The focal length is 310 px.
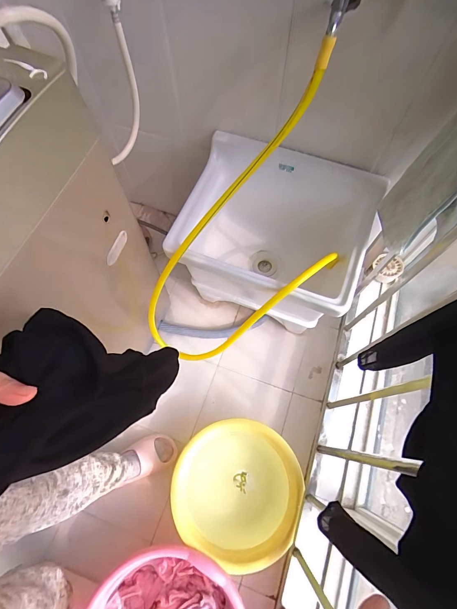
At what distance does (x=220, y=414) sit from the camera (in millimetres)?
1160

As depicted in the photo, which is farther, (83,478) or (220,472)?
(220,472)

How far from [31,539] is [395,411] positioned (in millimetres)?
1269

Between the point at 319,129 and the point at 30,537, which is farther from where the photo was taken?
the point at 30,537

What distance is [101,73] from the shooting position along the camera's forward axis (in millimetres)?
845

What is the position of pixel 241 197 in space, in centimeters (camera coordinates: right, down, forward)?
(4.5, -36.3, 106.1)

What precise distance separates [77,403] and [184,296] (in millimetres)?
1074

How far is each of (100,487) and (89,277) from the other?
0.631 m

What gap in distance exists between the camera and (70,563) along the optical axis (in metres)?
0.960

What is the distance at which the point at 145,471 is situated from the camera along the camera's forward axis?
1030mm

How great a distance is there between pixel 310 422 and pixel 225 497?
15.10 inches

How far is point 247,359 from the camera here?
1.257m

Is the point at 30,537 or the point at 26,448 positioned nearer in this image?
the point at 26,448

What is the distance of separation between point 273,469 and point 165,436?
385mm

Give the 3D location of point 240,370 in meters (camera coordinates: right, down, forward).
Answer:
(0.049, 0.256, 1.226)

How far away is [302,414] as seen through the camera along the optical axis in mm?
1159

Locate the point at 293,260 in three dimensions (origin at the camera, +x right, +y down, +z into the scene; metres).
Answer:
(0.235, -0.159, 1.131)

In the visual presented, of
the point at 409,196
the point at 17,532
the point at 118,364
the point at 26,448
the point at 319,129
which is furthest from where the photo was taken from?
the point at 319,129

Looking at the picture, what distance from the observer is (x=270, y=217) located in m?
1.092

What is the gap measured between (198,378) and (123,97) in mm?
924

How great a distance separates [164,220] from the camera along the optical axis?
147.0cm

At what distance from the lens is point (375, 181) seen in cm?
89.0

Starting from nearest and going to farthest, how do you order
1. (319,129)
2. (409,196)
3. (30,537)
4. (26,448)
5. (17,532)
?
(26,448), (17,532), (409,196), (319,129), (30,537)
